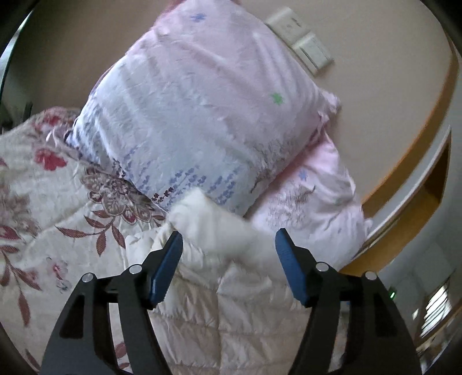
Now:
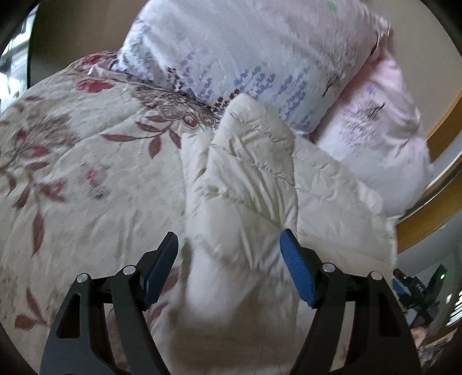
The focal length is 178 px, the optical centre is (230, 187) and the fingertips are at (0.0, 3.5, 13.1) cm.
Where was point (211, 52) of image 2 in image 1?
[151, 150]
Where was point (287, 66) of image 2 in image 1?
[218, 168]
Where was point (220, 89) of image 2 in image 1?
[156, 186]
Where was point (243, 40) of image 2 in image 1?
[181, 141]
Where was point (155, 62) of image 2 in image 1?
[103, 147]
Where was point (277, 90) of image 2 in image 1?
[206, 189]
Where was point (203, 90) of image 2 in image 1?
[142, 185]
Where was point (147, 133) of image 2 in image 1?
[94, 229]
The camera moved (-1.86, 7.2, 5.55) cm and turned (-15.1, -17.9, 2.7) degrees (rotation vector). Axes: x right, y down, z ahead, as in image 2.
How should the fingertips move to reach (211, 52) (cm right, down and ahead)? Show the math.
Match in image 1: (151, 150)
Lens distortion: too large to triangulate
Depth by eye ≈ 19.9 cm
Right of the camera ≈ -2.7 cm
Down from the camera ≈ -19.2 cm
From the fingertips = (right, down, depth) - fingertips = (-2.7, -19.2, 19.9) - (0.0, 3.5, 13.1) = (-2.7, -22.7, 6.8) cm
Would the fingertips close on that exact spot? no
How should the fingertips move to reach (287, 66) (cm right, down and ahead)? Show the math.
Match in image 1: (218, 168)
Lens distortion: too large to triangulate
Depth by eye ≈ 20.7 cm
Right of the camera ≈ 8.4 cm
Down from the camera ≈ -17.7 cm
From the fingertips = (right, down, depth) - fingertips = (8.4, -17.7, 20.7) - (0.0, 3.5, 13.1) = (8.4, -21.2, 7.6) cm
Would the fingertips close on that exact spot? no
